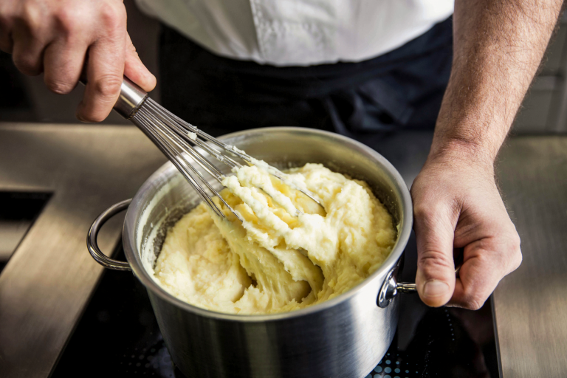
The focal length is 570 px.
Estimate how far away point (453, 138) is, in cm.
45.4
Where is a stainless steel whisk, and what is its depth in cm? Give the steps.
Location: (184, 144)
Opposite edges: (120, 97), (299, 213)
Size in pixels = sqrt((299 - 120)^2 + (213 - 97)^2) = 213 px
Physical size: about 15.2 cm
Distance from the camera = focal length * physical size / size in pixels = 570 * 15.2 / 213 = 40.7 cm
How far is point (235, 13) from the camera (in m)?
0.533
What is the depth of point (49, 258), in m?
0.510
